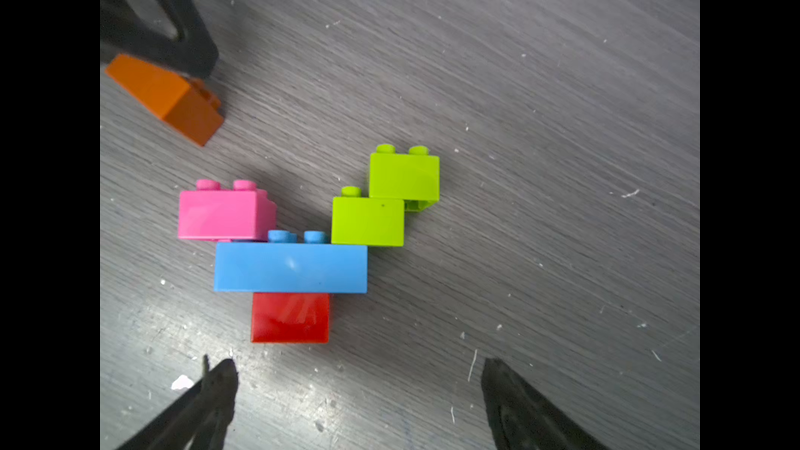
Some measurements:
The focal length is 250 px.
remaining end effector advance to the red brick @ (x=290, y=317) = 1.5 cm
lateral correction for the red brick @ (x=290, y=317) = left
